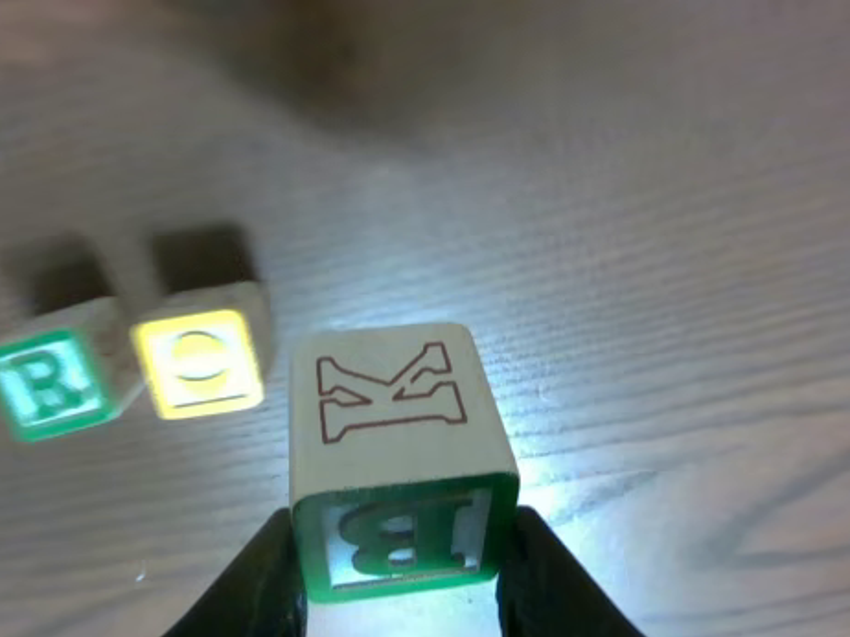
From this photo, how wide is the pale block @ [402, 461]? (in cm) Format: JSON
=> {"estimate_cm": 2.9}
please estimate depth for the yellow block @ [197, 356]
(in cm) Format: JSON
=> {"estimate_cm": 16.6}
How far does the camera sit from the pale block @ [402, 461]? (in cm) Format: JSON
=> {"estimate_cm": 8.0}
